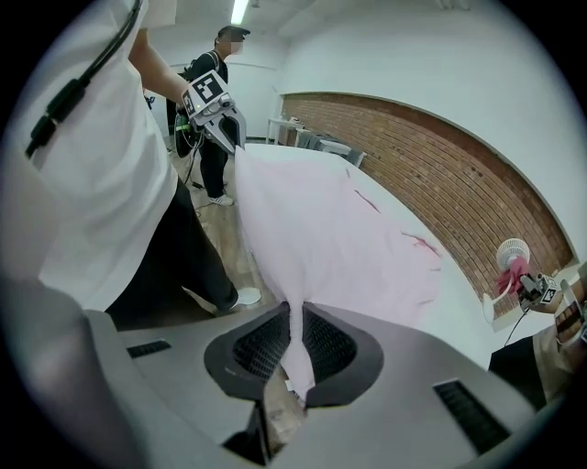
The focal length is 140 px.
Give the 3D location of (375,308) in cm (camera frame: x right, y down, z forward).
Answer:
(11.5, 10.5, 17.3)

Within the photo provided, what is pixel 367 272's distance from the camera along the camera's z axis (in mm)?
221

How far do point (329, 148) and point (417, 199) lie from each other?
1.045m

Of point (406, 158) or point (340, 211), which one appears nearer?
point (340, 211)

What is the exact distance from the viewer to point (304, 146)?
1533mm

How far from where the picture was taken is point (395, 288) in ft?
0.676

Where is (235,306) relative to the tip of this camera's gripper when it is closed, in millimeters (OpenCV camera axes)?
(-383, 394, 678)

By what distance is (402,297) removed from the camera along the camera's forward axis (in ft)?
0.645

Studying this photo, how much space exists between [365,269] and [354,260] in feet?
0.090

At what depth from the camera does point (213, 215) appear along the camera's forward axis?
1.241 metres

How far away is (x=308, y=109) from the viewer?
2253 millimetres

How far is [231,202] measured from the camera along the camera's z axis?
1378 millimetres

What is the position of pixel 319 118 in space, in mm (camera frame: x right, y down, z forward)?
(420, -2154, 2068)

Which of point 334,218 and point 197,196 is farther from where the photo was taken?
point 197,196

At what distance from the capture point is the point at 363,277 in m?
0.212

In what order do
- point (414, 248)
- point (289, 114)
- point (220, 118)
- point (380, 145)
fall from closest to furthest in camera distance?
1. point (220, 118)
2. point (414, 248)
3. point (380, 145)
4. point (289, 114)

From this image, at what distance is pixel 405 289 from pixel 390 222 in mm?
257

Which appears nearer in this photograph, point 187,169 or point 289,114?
point 187,169

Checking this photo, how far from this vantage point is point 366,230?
1.032 ft

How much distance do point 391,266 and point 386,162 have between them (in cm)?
165.1

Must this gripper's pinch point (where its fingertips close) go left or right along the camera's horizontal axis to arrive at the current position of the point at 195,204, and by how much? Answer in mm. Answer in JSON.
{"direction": "left", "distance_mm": 1086}

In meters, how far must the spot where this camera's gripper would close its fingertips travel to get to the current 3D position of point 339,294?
0.105

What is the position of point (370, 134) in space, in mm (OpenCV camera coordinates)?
(924, -1286, 1391)

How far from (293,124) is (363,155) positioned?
1903 millimetres

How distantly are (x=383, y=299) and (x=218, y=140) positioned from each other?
1.482 ft

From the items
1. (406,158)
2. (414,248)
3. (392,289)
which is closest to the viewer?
(392,289)

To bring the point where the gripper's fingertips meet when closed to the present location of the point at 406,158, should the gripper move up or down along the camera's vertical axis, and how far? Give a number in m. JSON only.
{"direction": "up", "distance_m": 0.874}
